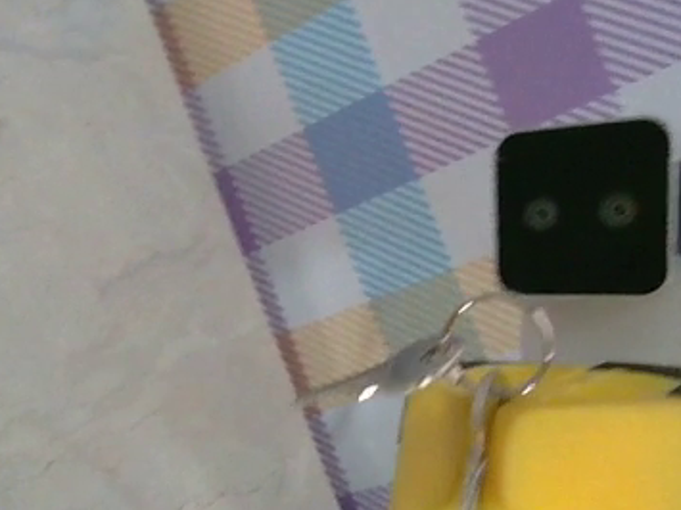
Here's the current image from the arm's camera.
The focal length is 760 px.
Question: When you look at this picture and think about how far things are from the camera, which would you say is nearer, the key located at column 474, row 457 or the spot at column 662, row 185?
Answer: The key located at column 474, row 457.

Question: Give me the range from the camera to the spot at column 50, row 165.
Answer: About 51 cm.

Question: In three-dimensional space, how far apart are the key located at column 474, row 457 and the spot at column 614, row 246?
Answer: About 10 cm.

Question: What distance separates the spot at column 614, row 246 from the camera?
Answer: About 18 cm.

